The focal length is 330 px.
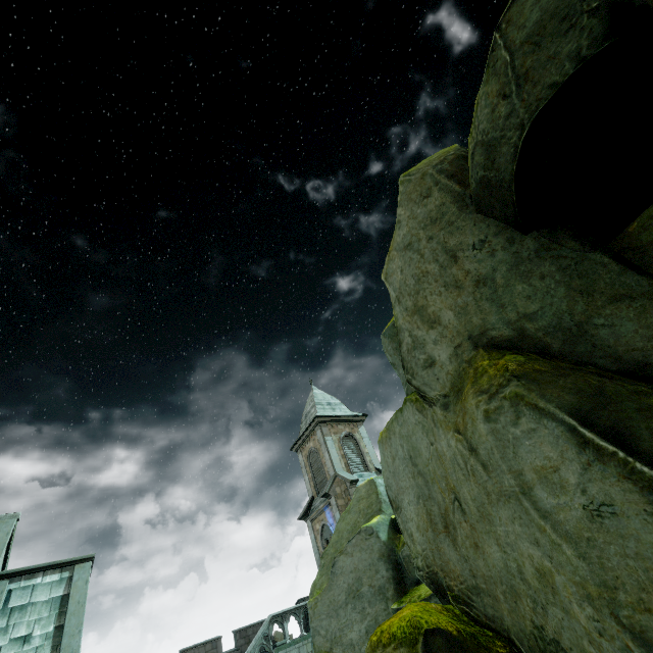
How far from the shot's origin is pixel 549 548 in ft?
7.98

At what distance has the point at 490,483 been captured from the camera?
10.1ft

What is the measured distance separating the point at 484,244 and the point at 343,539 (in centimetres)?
1076

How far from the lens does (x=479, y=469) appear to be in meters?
3.22

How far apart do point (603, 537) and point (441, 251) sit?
3149 mm

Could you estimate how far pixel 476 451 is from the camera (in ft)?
10.7

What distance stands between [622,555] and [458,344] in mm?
2259

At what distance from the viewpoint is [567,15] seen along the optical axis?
243 cm

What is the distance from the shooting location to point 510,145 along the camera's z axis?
9.48 feet

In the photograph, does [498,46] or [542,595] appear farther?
[498,46]

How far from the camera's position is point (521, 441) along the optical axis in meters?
2.71

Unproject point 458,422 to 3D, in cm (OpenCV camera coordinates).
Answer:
(145, 106, 358)

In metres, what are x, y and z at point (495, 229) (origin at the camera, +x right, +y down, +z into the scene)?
(1.88, -1.09, 3.64)

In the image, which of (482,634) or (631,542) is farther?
(482,634)

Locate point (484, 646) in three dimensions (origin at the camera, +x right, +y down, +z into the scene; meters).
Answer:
(1.37, 2.78, 2.84)

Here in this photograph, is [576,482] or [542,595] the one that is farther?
[542,595]

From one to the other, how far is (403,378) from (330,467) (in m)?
22.4

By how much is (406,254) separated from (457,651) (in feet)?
14.3

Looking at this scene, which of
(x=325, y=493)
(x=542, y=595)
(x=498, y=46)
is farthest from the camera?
(x=325, y=493)

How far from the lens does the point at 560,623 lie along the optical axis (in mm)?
2420

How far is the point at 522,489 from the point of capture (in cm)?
268

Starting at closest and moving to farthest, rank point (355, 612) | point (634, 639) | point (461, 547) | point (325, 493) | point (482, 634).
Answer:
point (634, 639) → point (482, 634) → point (461, 547) → point (355, 612) → point (325, 493)

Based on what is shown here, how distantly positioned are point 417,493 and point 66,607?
19.1 meters
